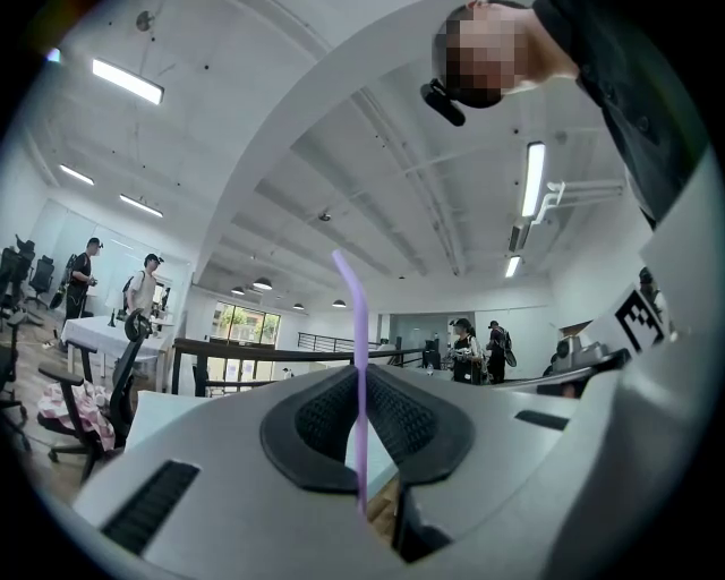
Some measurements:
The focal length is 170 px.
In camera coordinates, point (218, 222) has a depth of 60 in.
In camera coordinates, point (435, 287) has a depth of 224 in.
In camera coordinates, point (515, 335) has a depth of 153 in.
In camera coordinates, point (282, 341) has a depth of 275 in.
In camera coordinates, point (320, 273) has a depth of 266 in.
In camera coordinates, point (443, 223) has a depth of 120 in.
